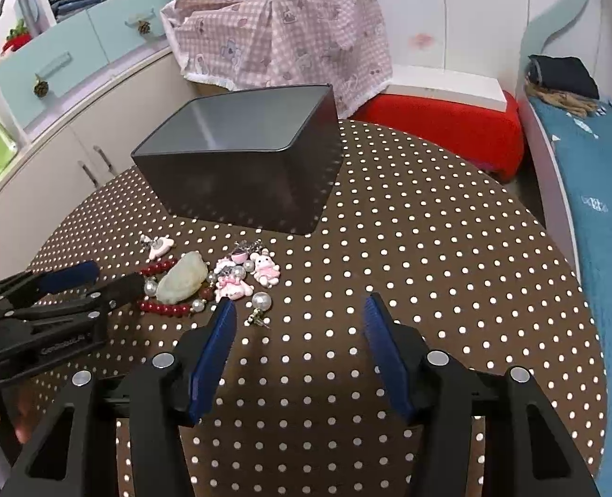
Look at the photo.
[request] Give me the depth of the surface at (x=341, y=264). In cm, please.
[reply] 17.8 centimetres
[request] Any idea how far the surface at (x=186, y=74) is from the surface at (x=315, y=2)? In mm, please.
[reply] 498 millimetres
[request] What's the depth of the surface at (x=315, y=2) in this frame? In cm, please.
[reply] 66.6 centimetres
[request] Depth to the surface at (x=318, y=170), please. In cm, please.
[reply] 18.7 centimetres
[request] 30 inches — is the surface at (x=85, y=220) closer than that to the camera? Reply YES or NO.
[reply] YES
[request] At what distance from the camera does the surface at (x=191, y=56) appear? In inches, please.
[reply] 30.7 inches
